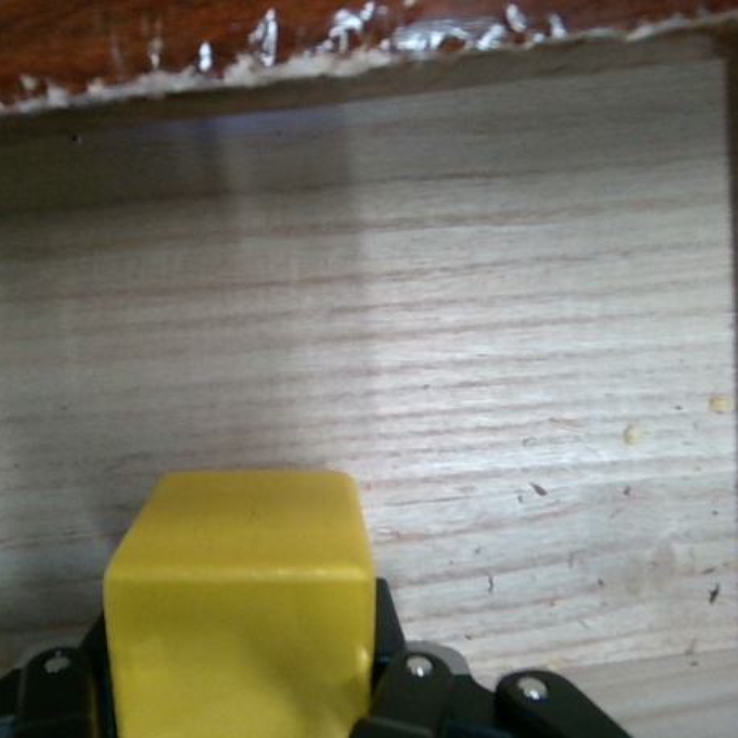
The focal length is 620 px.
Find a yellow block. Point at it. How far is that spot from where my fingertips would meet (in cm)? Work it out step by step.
Where the fingertips would meet: pixel (259, 612), depth ~ 16.4 cm
Yellow block: pixel (240, 575), depth ~ 10.9 cm
Forward = object depth - fingertip depth = 10.9 - 16.4 = -5.5 cm
Right of the fingertips ~ 0.0 cm
Down from the fingertips ~ -2.6 cm
Total distance = sqrt(forward**2 + right**2 + down**2) = sqrt((-5.5)**2 + 0.0**2 + (-2.6)**2) = 6.1 cm
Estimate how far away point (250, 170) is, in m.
0.163
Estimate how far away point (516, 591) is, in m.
0.177
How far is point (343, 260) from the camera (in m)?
0.166
